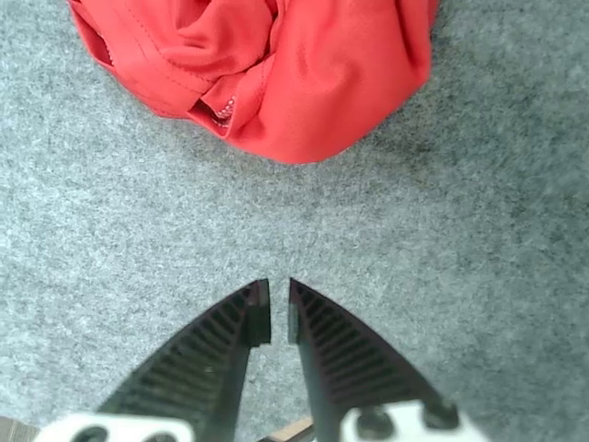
Which one is more in the foreground, the red shirt at (277,75) or pixel (58,61)? Tell me briefly.
The red shirt at (277,75), I think.
Which one is more in the foreground, pixel (487,412) or pixel (528,181)? Tell me briefly.
Pixel (528,181), I think.
Which one is more in the foreground, pixel (96,354) or pixel (519,75)? Tell me briefly.
Pixel (519,75), I think.
Range to pixel (407,182)? Tell me briefly.
About 8.2 inches from the camera.
What distance is there between pixel (96,354) and the red shirt at (277,75)? Tell me briefly.
Around 7.5 inches, point to point.
Report the point-to-point distance between pixel (528,181) and pixel (487,412). Tell me briefly.
Roughly 5.3 inches.
